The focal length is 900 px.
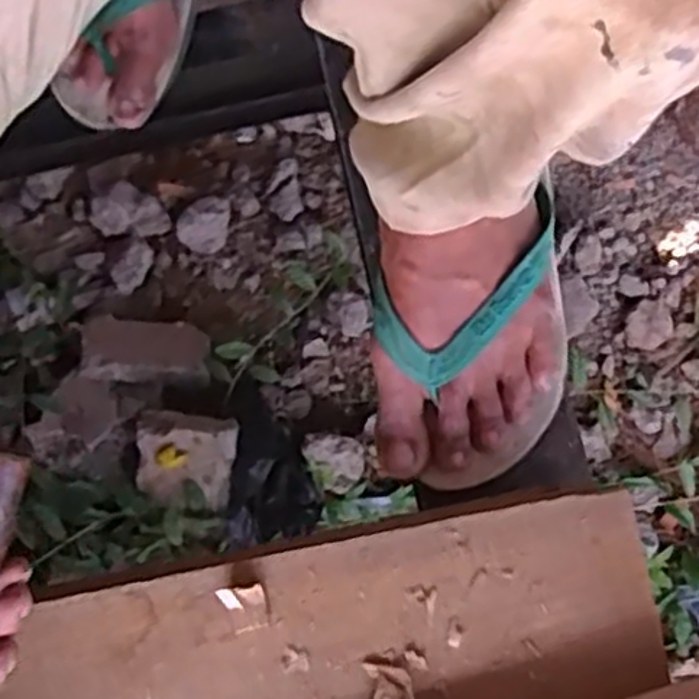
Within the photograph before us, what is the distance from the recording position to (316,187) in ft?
5.249

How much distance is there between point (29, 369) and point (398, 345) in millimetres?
1150

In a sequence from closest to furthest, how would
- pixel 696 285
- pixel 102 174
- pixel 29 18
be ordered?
pixel 29 18
pixel 696 285
pixel 102 174

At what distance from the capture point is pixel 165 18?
0.681 metres

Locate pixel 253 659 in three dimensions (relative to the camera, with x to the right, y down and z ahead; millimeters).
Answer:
(-47, 155, 437)

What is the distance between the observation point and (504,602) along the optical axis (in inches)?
17.11

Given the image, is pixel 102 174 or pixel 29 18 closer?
pixel 29 18

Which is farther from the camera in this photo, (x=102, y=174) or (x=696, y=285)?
(x=102, y=174)

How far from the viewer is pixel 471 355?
0.495 m

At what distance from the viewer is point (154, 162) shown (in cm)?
166.4

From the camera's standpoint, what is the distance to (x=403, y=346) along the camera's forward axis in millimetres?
490

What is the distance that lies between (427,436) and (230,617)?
14.7 centimetres

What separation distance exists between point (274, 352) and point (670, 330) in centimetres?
67.0

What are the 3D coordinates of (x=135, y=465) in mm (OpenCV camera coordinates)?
(-341, 191, 1451)

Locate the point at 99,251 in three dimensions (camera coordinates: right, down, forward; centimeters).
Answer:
(-42.5, -16.2, 157.9)

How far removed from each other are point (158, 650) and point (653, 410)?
120.9 centimetres

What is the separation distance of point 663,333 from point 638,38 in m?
1.371

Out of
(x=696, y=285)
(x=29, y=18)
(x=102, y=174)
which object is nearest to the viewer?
(x=29, y=18)

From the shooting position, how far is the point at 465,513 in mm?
459

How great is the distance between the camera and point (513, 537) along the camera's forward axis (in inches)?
17.50

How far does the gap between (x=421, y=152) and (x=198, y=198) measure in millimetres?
1226

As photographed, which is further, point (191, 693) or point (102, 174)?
point (102, 174)

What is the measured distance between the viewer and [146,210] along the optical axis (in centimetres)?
159.7
